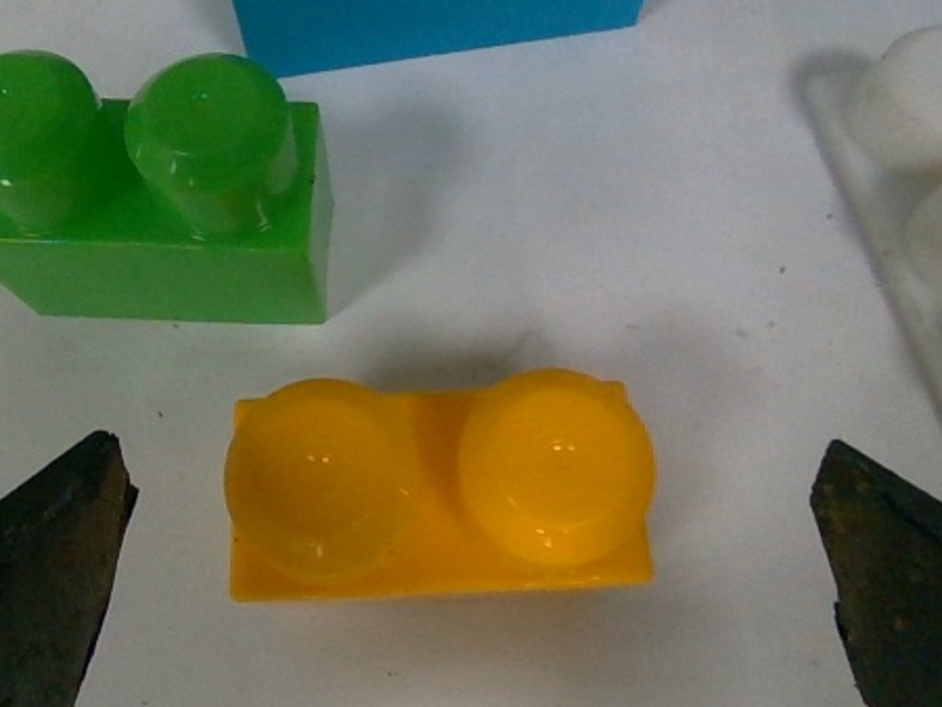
wrist cam up-down from the gripper axis to the yellow block at [438, 490] (inches) ... down 0.7
the yellow block at [438, 490] along-axis offset from the fingertips (inches) ... 0.6
